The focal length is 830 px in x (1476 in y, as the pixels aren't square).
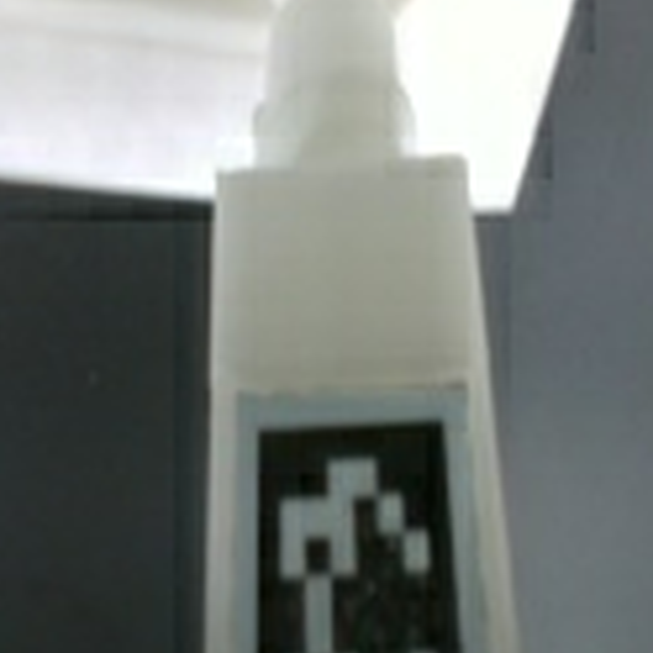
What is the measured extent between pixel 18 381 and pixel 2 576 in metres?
0.064

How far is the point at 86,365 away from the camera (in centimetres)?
22.5

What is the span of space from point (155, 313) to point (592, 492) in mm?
144

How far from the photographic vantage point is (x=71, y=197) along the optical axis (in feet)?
0.643

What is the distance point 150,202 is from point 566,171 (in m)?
0.100

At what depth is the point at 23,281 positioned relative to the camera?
0.681 ft

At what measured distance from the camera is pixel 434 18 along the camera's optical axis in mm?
143

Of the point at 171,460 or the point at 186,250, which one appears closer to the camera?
the point at 186,250

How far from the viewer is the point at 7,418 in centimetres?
23.4

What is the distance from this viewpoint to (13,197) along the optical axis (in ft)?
0.639

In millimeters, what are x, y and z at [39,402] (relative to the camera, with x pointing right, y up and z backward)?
(-80, -12, -231)

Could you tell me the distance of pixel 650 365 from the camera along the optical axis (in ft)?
0.786

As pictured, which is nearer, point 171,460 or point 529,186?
point 529,186

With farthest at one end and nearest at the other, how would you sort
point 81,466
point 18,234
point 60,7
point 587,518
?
1. point 587,518
2. point 81,466
3. point 18,234
4. point 60,7

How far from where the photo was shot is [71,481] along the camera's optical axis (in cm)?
24.9

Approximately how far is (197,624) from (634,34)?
18.5cm

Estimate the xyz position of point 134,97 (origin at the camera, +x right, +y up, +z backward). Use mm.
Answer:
(-34, 23, -146)

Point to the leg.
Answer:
[355, 381]
